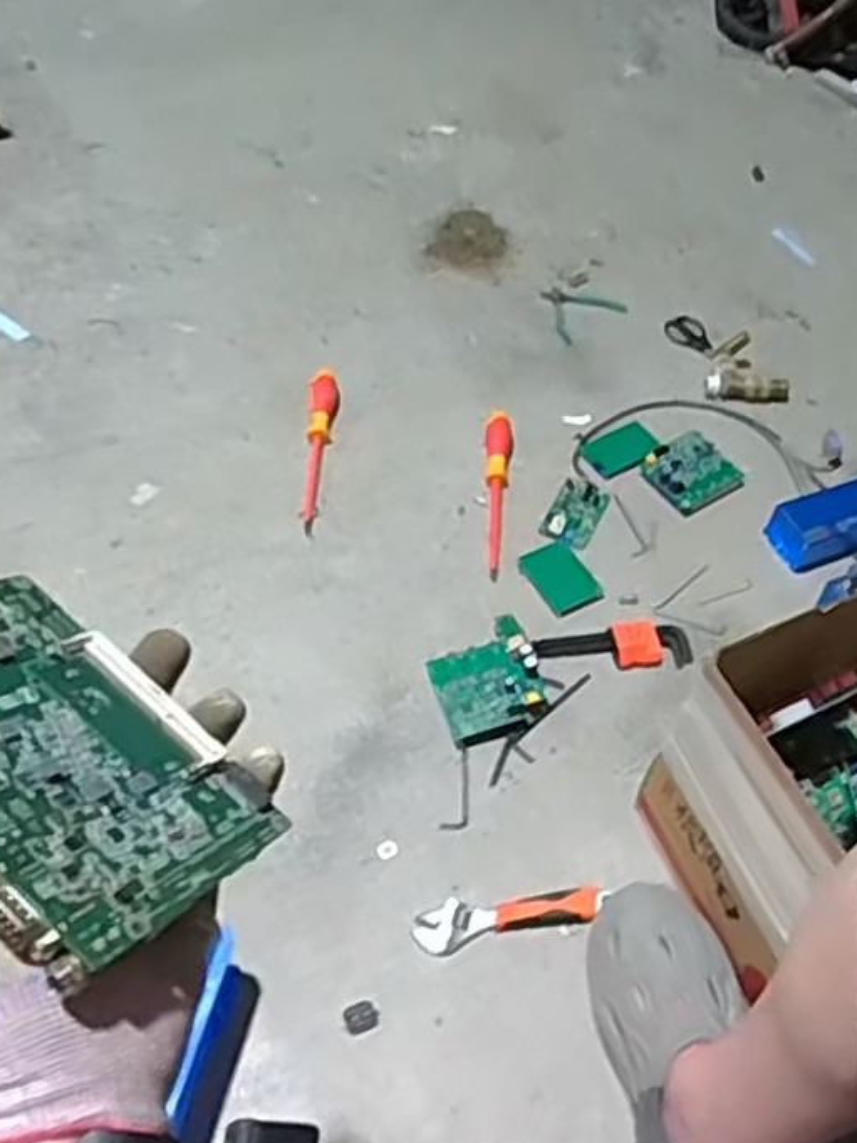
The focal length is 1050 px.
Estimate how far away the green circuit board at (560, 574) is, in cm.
123.2
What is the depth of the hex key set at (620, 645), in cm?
117.0
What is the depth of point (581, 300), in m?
1.53
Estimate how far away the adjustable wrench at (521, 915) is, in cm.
97.7
